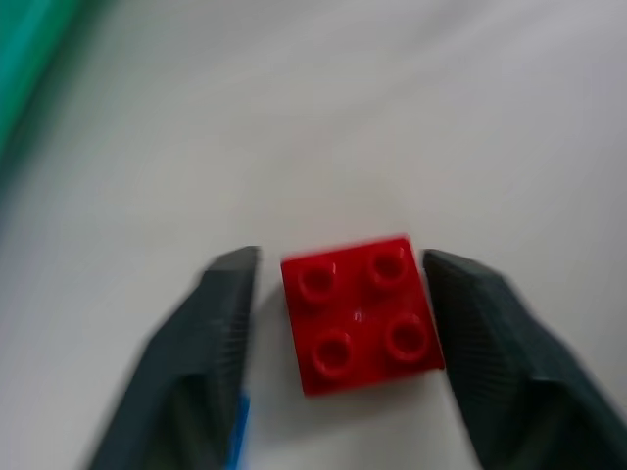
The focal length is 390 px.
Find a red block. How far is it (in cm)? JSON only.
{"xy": [361, 314], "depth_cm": 9.3}
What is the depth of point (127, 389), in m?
0.062
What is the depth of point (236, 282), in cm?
8.3
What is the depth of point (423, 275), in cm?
11.0
